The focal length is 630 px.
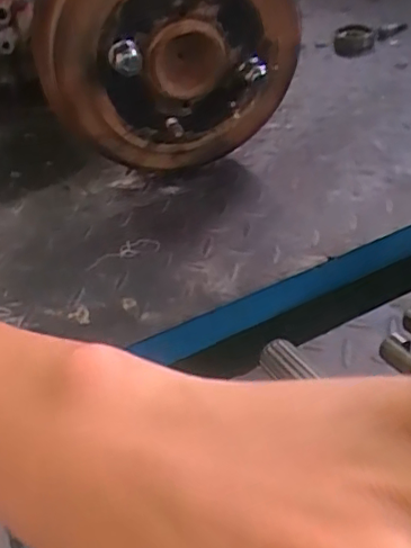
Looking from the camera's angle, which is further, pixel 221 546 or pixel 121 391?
pixel 121 391

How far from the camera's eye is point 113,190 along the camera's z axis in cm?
59.9

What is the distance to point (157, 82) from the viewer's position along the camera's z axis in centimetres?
50.5

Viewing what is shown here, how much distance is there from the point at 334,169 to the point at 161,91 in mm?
183

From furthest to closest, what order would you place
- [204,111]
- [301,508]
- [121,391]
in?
[204,111] → [121,391] → [301,508]

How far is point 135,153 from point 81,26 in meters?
0.12

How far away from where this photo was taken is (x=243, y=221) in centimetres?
53.8

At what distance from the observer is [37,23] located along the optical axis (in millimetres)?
513

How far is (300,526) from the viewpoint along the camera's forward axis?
4.81 inches

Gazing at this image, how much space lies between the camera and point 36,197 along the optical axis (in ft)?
1.94

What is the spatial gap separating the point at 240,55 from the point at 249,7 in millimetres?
40

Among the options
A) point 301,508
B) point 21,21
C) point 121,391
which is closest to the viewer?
point 301,508

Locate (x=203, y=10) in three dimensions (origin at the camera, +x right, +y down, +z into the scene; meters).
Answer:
(-0.002, -0.211, 0.497)

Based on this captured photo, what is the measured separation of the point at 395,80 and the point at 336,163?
211mm

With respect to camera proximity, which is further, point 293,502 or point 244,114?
point 244,114

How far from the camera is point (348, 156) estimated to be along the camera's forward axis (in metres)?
0.61

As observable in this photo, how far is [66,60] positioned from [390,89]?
392mm

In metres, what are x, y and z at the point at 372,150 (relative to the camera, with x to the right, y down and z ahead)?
(0.160, -0.120, 0.611)

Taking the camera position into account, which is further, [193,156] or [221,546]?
[193,156]

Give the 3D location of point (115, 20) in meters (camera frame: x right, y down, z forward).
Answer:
(-0.069, -0.194, 0.472)

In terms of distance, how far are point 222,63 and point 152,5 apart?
0.265 ft

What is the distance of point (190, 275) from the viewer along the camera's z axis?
0.49m

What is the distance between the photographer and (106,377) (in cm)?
17.0
